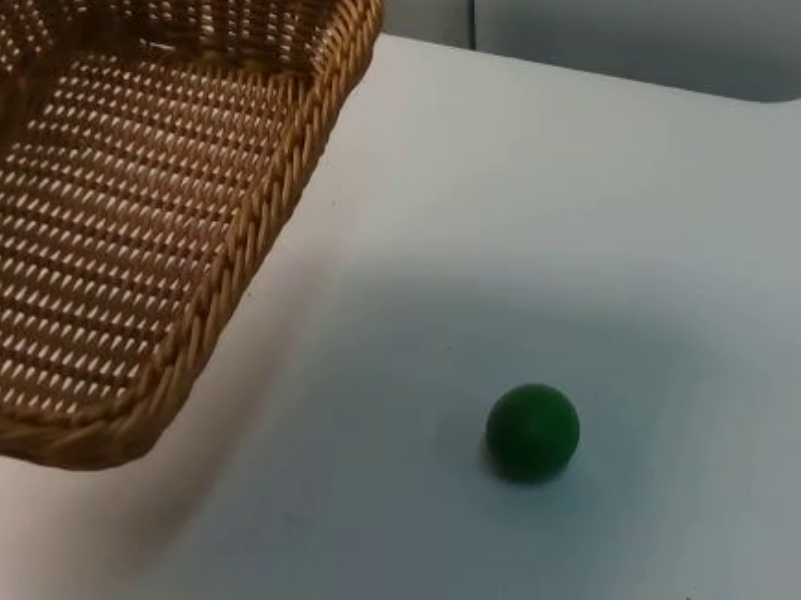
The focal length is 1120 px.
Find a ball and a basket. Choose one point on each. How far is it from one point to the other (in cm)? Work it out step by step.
Ball: pixel (534, 432), depth ≈ 51.7 cm
Basket: pixel (124, 183), depth ≈ 55.8 cm
Difference in the image plane ≈ 23.5 cm
Depth difference = 55.8 - 51.7 = 4.1 cm
Straight-line distance = √(difference in the image plane² + depth difference²) = √(23.5² + 4.1²) = 23.9 cm
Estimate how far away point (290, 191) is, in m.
0.498
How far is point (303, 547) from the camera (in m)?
0.504
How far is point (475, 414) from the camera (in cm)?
56.7
